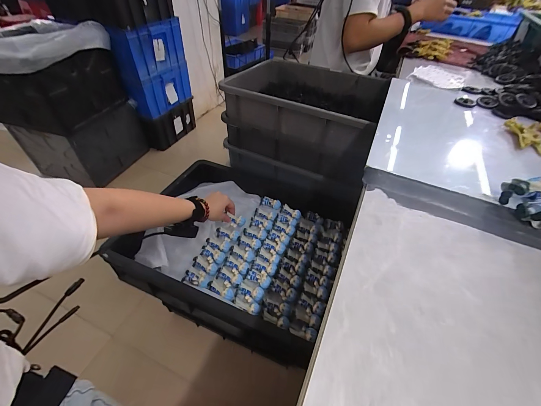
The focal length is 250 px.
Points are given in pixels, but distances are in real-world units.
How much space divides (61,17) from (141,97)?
0.424m

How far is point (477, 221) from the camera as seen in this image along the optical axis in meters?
0.284

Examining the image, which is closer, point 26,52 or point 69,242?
point 69,242

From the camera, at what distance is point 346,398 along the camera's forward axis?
165 mm

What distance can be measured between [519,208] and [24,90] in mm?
1540

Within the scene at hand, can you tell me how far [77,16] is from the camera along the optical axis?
3.558ft

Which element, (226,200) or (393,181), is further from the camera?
(226,200)

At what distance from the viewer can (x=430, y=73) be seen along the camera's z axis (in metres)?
0.624

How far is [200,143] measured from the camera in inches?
70.45

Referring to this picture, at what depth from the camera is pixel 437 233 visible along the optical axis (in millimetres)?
272

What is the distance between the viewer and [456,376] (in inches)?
6.89

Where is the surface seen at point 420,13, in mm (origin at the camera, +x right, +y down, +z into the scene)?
(470, -595, 775)

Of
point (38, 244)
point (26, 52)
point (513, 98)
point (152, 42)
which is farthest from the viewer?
point (152, 42)

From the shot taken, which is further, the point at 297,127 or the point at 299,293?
the point at 297,127

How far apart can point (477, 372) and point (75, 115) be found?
1.485 m

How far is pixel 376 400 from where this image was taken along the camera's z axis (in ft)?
0.542

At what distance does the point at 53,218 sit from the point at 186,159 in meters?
1.530

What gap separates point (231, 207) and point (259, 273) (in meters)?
0.187

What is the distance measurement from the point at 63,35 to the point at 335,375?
1349 mm

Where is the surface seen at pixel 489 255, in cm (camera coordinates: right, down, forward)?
(22.6, 5.4, 25.4)

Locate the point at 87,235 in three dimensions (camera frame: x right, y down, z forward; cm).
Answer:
(-20.2, 3.6, 27.3)

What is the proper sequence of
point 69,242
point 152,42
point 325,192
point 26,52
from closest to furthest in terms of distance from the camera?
point 69,242, point 325,192, point 26,52, point 152,42

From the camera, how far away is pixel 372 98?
79.1 centimetres
